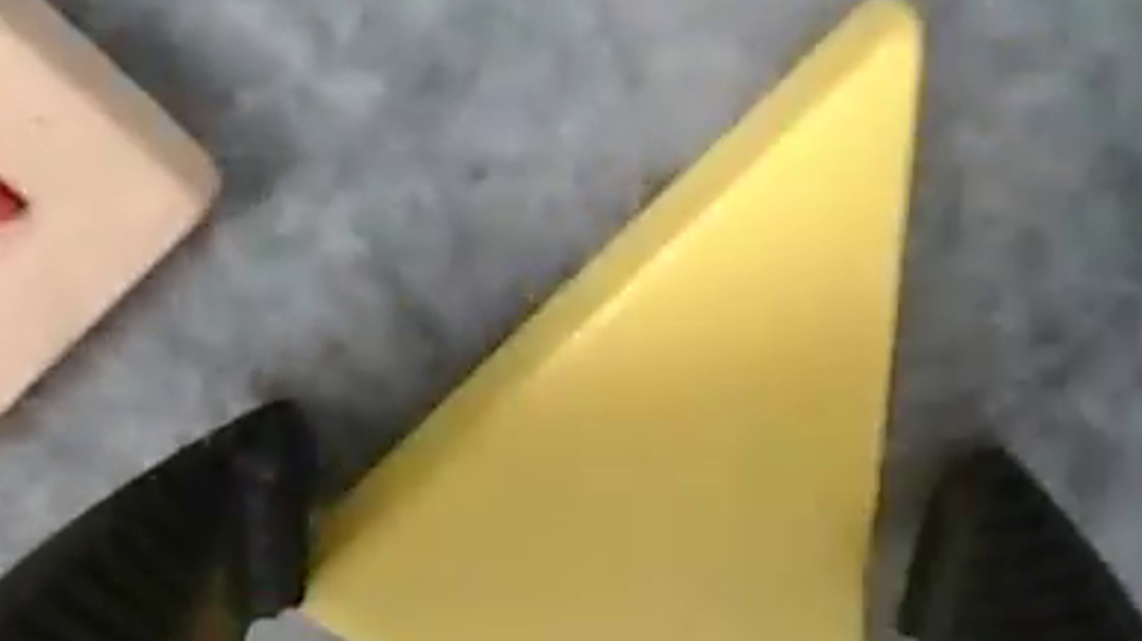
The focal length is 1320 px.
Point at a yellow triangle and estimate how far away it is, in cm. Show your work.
Pixel: (610, 557)
Opposite edges: (426, 424), (877, 470)
Size in pixels = √((877 - 426)² + (470 - 424)²) = 453 px
Real size ≈ 3.7 cm
Distance = focal length · real size / size in pixels = 1320 · 3.7 / 453 = 10.8 cm
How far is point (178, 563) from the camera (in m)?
0.099
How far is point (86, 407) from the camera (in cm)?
11.5
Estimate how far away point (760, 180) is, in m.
0.095
